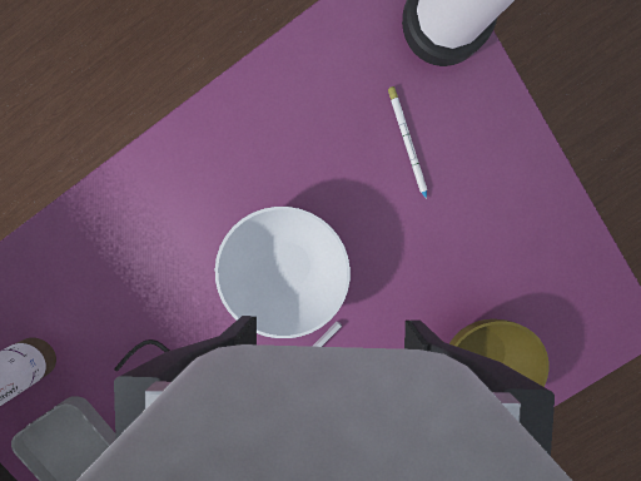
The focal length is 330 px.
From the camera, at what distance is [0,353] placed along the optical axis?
0.339 metres

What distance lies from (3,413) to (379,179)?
20.65 inches

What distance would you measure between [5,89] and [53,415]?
3.745ft

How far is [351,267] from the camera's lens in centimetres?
36.9

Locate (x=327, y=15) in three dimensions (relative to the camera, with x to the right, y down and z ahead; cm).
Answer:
(0.7, -23.0, 33.3)

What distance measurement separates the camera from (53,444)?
1.289 feet

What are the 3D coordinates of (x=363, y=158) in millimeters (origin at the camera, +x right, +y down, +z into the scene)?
(47, -89, 353)

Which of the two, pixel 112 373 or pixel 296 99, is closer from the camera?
pixel 296 99

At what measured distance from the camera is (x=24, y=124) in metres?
1.032

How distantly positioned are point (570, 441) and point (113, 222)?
5.283 ft

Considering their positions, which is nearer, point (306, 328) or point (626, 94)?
point (306, 328)

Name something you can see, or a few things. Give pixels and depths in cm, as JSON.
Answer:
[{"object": "bowl", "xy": [283, 271], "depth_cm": 36.5}, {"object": "tray", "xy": [63, 441], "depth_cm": 39.3}, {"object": "hex key", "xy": [327, 335], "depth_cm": 37.2}, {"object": "pen", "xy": [407, 140], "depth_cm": 34.3}]

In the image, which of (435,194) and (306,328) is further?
(435,194)

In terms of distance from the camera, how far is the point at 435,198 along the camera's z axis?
359mm

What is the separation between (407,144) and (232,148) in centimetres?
18.7

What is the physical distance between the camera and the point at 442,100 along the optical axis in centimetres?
34.5

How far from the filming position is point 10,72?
1011 mm

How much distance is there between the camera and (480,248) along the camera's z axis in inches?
14.45
